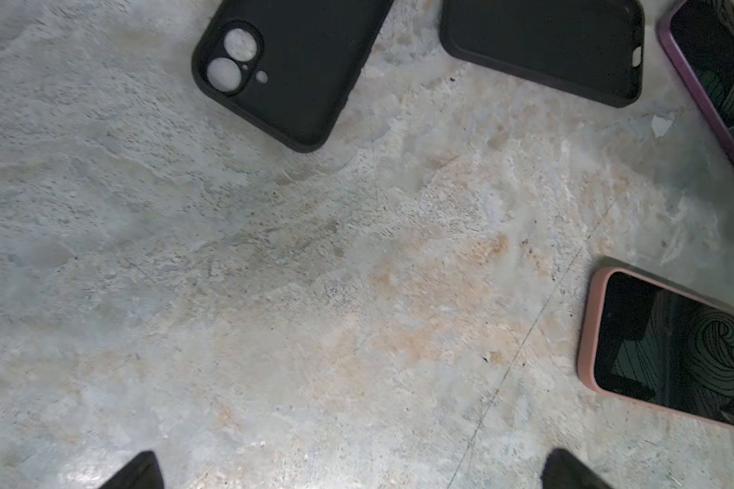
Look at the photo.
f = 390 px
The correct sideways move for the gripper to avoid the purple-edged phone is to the left.
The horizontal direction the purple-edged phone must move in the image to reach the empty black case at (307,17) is left.
